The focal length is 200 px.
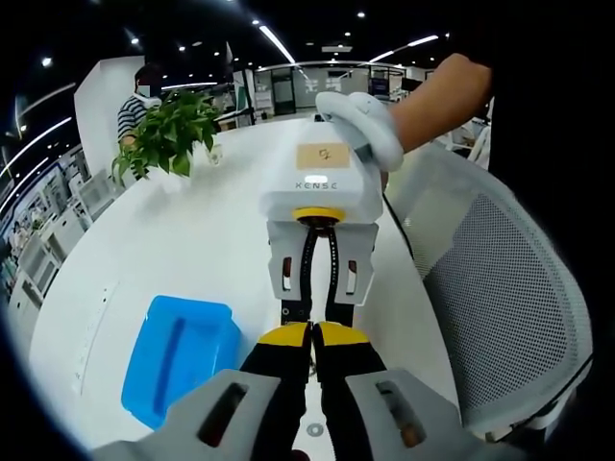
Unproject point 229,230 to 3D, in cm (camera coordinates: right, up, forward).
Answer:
(-16.4, 0.1, 37.9)

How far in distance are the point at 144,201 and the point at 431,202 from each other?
35.03 inches

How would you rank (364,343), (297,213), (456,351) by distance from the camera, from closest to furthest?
(364,343) → (297,213) → (456,351)

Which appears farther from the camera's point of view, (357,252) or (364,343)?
(357,252)

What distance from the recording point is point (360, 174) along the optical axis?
0.089 meters

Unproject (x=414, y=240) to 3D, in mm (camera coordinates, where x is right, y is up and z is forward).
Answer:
(180, -16, 323)

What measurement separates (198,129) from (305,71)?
6.004 meters

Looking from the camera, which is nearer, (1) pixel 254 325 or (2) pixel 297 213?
(2) pixel 297 213

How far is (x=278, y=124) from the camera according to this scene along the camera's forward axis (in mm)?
1416

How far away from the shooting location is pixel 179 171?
1.607 feet

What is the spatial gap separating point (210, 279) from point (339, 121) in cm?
29.0

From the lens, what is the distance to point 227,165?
0.708 metres

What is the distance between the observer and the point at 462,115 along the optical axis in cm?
16.2

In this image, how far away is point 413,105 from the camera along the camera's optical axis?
0.167 metres

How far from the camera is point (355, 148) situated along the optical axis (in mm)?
95

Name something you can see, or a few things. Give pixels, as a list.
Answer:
- grey mesh chair [500, 289]

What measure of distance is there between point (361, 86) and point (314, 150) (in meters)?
6.492

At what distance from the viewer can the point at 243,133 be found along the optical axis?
1.298 m
